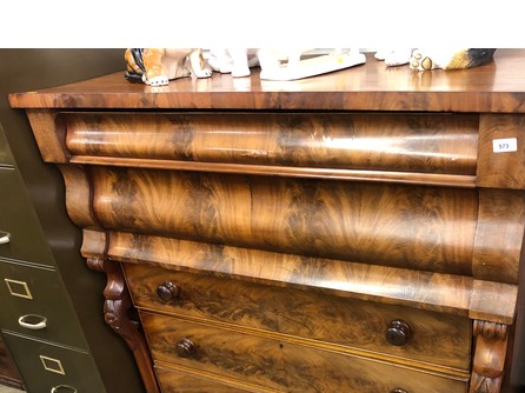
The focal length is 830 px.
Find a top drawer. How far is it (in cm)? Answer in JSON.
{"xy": [311, 144], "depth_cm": 192.2}
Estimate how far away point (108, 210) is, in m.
2.311
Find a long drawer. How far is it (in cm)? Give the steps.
Position in the image: (305, 315)
Edge pixels: (128, 282), (470, 344)
Span in the image = √((470 − 128)² + (344 − 282)²) = 348 px
Physical span ≈ 92.3 cm
Depth = focal length × physical span ÷ span in the image = 830 × 92.3 ÷ 348 = 220.1 cm
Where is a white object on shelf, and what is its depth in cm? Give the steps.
Position in the image: (308, 65)
Edge pixels: (260, 72), (365, 57)
Span in the image = √((365 − 260)² + (72 − 57)²) = 106 px
Physical span ≈ 25.6 cm
Depth = focal length × physical span ÷ span in the image = 830 × 25.6 ÷ 106 = 200.5 cm
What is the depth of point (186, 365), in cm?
258.9
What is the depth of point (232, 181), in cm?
210.0
